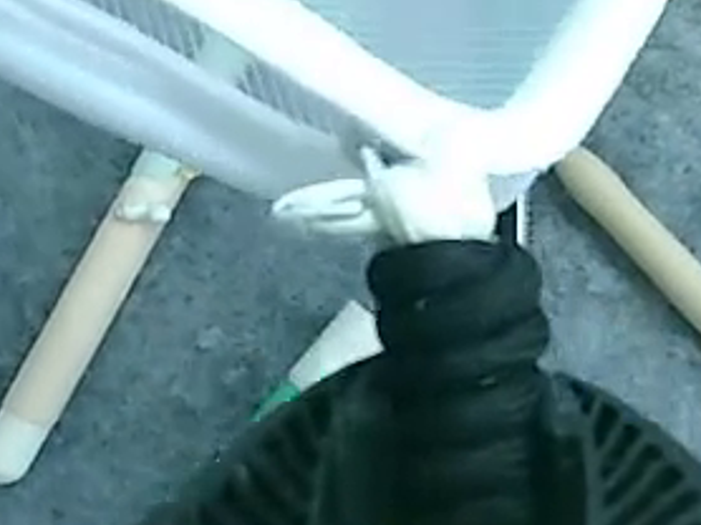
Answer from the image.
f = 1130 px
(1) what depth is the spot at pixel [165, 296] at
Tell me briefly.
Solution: Roughly 270 millimeters.
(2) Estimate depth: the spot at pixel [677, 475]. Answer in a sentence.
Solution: Its depth is about 104 millimeters.
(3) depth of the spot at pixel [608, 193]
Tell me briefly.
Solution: About 255 millimeters.
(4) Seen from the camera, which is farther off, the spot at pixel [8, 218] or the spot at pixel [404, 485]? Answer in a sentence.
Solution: The spot at pixel [8, 218] is more distant.
